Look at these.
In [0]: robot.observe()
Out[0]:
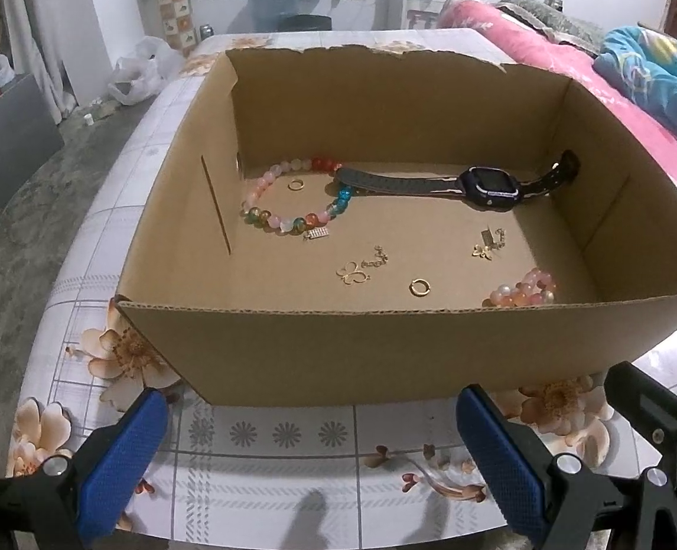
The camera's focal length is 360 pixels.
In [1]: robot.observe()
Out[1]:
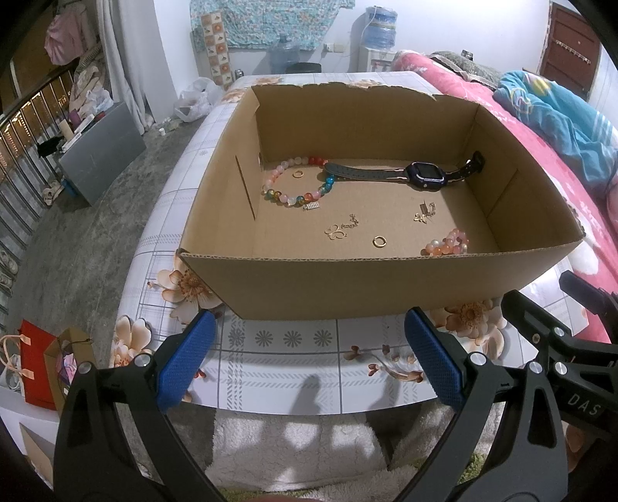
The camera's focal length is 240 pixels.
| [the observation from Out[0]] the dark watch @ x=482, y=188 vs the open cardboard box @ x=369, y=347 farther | The dark watch |
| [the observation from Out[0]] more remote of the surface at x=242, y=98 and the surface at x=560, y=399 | The surface at x=242, y=98 |
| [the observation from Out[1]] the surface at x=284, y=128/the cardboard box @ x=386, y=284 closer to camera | The cardboard box @ x=386, y=284 |
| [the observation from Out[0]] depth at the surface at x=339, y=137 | 288 millimeters |
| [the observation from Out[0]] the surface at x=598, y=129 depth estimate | 218 millimeters |
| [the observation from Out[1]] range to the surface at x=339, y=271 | 106 millimeters |
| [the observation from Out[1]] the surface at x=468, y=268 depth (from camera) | 109 millimeters |
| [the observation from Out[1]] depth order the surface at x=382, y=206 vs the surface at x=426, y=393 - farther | The surface at x=382, y=206 |
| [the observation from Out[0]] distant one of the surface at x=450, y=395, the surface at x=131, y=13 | The surface at x=131, y=13 |
